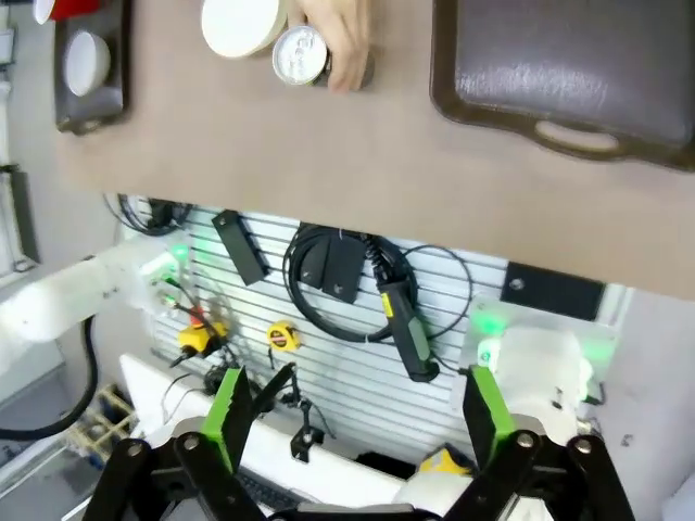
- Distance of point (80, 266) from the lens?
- ~25.7 inches
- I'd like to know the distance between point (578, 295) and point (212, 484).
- ~21.7 inches
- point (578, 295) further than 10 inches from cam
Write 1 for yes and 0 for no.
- 1
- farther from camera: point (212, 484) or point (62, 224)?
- point (62, 224)
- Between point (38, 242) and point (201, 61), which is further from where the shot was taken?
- point (38, 242)
